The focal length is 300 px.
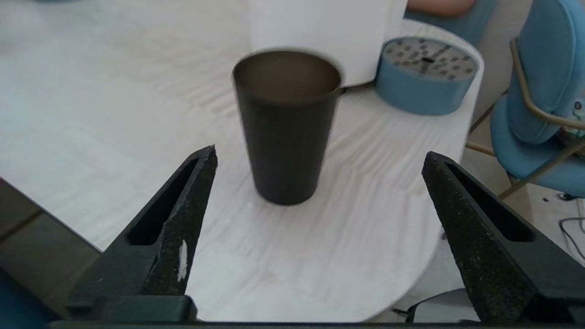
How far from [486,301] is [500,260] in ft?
0.047

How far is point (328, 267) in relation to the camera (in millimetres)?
240

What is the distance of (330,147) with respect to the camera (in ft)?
1.137

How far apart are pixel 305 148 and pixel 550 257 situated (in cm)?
16.9

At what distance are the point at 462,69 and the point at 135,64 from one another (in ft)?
1.663

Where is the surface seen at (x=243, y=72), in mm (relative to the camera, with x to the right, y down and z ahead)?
(-37, -73, 225)

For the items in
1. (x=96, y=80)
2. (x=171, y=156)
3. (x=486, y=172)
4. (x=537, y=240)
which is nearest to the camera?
(x=537, y=240)

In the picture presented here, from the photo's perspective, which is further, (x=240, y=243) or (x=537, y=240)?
(x=240, y=243)

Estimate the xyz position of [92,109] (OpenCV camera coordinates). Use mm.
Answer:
(-272, -82, 400)

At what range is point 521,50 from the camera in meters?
0.860

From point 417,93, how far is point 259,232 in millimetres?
260

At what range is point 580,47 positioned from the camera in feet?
1.993

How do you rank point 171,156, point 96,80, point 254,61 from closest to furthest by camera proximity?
1. point 254,61
2. point 171,156
3. point 96,80

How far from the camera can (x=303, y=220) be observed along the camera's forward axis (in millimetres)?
273

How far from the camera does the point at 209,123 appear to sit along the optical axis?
1.238 ft

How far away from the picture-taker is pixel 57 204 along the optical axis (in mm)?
279

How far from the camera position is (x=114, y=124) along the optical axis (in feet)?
1.223

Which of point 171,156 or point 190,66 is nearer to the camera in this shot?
point 171,156

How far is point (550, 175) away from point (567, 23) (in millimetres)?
386

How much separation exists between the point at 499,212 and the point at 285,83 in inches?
7.24

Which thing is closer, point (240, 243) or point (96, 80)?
point (240, 243)

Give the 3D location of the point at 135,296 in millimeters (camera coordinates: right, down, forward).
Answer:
(-34, 28, 64)

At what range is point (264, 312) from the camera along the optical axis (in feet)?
0.703
